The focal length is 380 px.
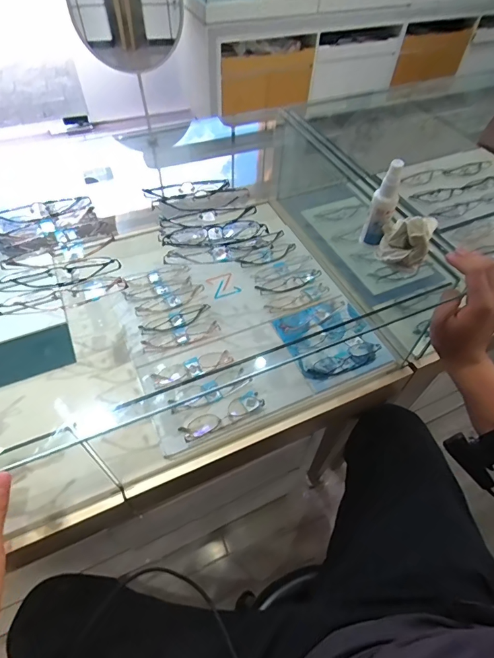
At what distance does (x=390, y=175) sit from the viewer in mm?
445

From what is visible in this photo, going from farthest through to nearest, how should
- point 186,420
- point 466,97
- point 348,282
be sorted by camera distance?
1. point 466,97
2. point 348,282
3. point 186,420

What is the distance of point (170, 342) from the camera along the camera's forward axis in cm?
66.3

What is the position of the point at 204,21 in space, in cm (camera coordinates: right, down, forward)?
(-20.4, -146.9, 181.4)

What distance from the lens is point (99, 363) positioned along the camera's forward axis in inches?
25.43

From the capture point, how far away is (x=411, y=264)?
482 mm

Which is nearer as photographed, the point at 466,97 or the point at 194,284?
the point at 194,284

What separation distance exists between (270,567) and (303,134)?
8.269ft

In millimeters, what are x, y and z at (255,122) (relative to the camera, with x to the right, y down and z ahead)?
(58, -1425, 2628)

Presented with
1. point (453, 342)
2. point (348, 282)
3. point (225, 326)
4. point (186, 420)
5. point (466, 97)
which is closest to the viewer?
point (453, 342)

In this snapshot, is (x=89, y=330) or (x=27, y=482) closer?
(x=27, y=482)

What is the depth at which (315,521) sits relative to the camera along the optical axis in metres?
1.112

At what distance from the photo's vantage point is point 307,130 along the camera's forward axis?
2.597 meters

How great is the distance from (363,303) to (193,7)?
187.8 centimetres

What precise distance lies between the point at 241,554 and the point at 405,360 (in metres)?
0.746

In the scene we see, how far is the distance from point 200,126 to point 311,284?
79.53 inches

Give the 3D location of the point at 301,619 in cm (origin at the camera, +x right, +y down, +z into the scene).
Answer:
(7.1, 37.5, 49.1)

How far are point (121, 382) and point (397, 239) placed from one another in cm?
46.6

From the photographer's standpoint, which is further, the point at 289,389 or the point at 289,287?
the point at 289,287

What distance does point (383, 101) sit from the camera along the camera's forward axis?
2.207 m

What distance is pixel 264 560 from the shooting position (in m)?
1.074

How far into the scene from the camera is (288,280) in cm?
74.8

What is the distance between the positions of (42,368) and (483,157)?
1.192 meters
